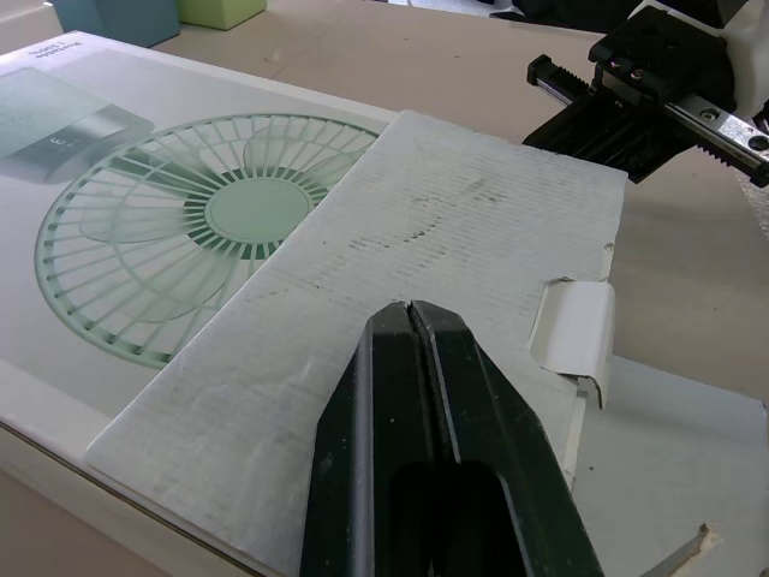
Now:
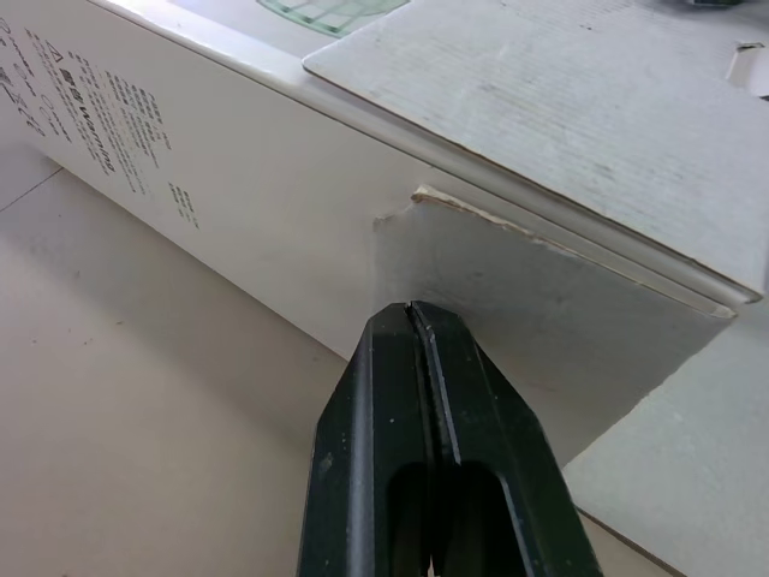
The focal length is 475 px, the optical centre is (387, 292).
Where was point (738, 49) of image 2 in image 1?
[547, 287]
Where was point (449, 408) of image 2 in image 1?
on the gripper
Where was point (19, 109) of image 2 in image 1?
out of view
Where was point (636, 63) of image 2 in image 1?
hidden
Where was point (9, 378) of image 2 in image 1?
out of view
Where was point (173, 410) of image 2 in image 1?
out of view
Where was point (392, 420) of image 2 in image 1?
on the gripper
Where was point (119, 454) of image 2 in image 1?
out of view
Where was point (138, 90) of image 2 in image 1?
out of view
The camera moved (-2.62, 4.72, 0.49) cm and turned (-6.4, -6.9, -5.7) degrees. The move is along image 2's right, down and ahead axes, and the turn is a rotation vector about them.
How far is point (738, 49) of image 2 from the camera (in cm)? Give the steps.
Match in image 1: (547, 287)
Lens distortion: small
With the camera's turn undone = (547, 287) rotated by (6.4, 6.9, 5.7) degrees = (617, 252)
Parallax in y = 252 − 49 = 203 px
Pixels from centre = 252 − 292 = -40 px
Depth = (focal length × move down − pixels from centre × move ahead) ÷ parallax = (475 × 4.72 − (-40) × 0.49) ÷ 203 = (2242 − (-19.6)) ÷ 203 = 2261.6 ÷ 203 = 11.1 cm
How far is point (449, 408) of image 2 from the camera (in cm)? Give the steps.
Match in image 1: it moves with the camera, so can't triangulate
Depth by eye ≈ 6.5 cm
